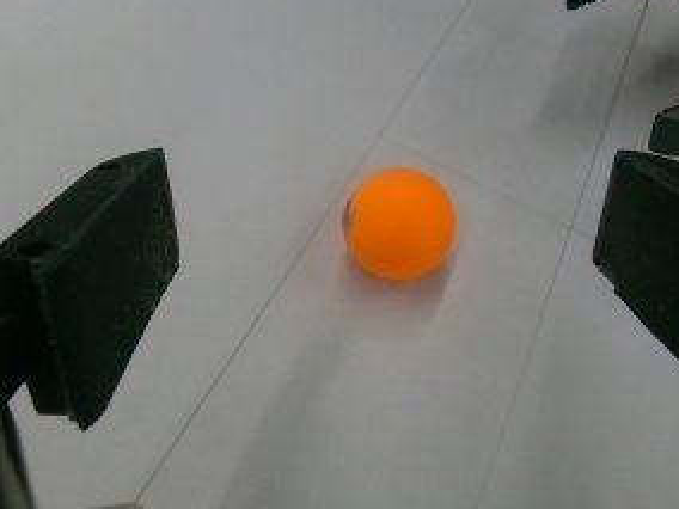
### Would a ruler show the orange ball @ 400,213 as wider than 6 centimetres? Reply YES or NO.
NO

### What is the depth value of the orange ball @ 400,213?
17.0 centimetres

